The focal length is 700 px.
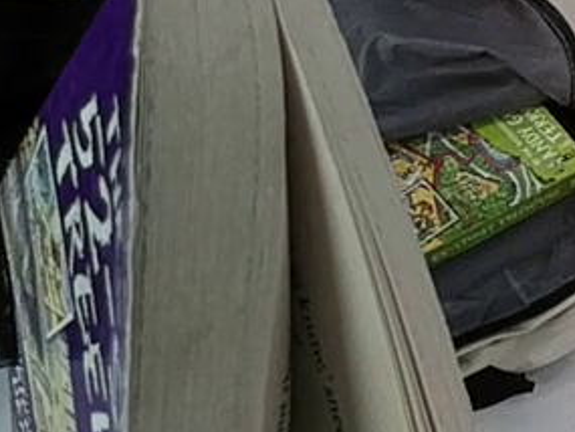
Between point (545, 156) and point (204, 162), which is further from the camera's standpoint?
point (545, 156)

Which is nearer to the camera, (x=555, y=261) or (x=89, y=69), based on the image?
(x=89, y=69)

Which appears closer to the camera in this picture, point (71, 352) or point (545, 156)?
point (71, 352)

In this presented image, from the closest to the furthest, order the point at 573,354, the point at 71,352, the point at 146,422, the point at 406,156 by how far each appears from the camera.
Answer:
the point at 146,422 → the point at 71,352 → the point at 573,354 → the point at 406,156

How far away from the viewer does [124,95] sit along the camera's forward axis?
0.251ft

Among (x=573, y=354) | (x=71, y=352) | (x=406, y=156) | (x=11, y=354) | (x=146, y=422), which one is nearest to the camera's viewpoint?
(x=146, y=422)

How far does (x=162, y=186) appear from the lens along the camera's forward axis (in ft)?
0.242

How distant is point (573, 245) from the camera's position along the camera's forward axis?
1.346 feet

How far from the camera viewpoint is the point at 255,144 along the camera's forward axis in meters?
0.078

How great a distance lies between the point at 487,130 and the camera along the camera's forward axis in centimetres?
45.0

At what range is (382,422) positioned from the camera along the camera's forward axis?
0.088 m

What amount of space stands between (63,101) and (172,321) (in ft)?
0.143

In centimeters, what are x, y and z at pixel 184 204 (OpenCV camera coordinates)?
(-1.1, -0.1, 7.5)

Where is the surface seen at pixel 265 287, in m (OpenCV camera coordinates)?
(-0.003, 0.008, 0.079)

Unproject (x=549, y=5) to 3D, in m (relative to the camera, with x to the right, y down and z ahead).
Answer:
(0.175, -0.138, 0.425)

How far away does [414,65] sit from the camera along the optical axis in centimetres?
44.5

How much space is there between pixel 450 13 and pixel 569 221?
0.510 ft

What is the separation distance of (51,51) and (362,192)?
12.6 centimetres

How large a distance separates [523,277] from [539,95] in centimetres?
11.9

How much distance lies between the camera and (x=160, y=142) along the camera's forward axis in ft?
0.242

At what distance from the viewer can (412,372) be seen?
0.279ft

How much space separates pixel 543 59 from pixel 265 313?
0.394 m

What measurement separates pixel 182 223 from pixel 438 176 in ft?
1.267
